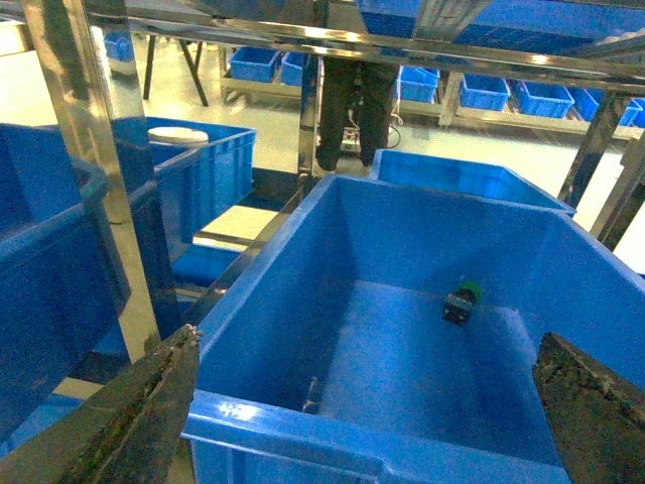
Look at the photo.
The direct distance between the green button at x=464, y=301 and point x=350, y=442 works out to 44.2 cm.
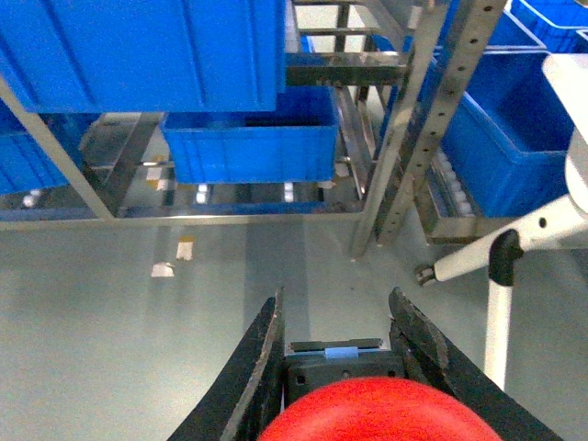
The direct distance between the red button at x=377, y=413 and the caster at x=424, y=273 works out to 107.8 cm.
